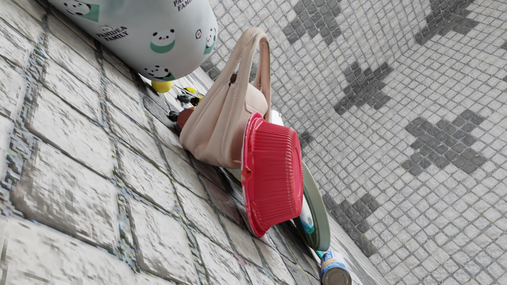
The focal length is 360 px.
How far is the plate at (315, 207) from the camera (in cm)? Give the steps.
Endpoints: (302, 163), (324, 251)
Actual span ≈ 20.6 cm
Span in the image = √((324 − 302)² + (251 − 163)²) = 91 px
Depth = focal length × actual span ÷ span in the image = 360 × 20.6 ÷ 91 = 81.5 cm
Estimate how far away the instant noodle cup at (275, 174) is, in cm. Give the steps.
Endpoints: (259, 113), (258, 237)
Actual span ≈ 19.0 cm
Span in the image = √((259 − 258)² + (237 − 113)²) = 124 px
Depth = focal length × actual span ÷ span in the image = 360 × 19.0 ÷ 124 = 55.2 cm
